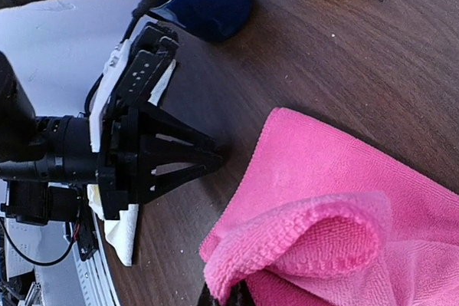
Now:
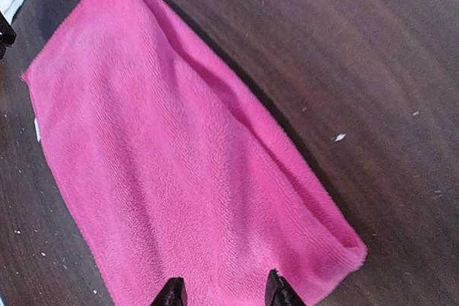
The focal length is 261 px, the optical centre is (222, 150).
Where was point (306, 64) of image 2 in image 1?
out of view
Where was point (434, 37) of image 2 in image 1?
out of view
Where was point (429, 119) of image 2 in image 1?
out of view
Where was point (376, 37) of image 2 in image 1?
out of view
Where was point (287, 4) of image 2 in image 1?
out of view
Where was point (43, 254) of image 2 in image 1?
out of view
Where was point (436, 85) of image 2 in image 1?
out of view
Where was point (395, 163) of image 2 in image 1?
out of view
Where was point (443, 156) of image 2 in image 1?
out of view
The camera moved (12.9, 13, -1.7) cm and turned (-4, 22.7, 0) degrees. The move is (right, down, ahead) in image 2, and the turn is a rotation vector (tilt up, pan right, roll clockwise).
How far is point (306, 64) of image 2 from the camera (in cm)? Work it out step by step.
Match in image 1: out of view, so can't triangulate
Depth ≈ 15.1 cm
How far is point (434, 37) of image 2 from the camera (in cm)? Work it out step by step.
Match in image 1: out of view, so can't triangulate
Depth ≈ 12.7 cm
